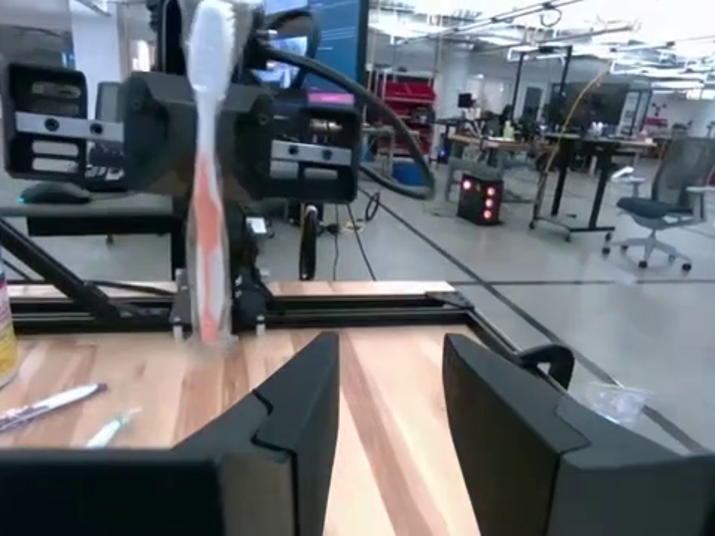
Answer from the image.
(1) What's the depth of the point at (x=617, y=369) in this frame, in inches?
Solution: About 97.0 inches
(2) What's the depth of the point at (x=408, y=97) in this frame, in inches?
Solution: About 233.6 inches
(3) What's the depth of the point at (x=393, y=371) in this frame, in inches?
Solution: About 23.4 inches
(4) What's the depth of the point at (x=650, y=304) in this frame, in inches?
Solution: About 132.9 inches
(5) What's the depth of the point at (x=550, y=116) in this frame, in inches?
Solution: About 204.0 inches
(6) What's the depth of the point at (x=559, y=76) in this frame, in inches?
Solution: About 219.3 inches
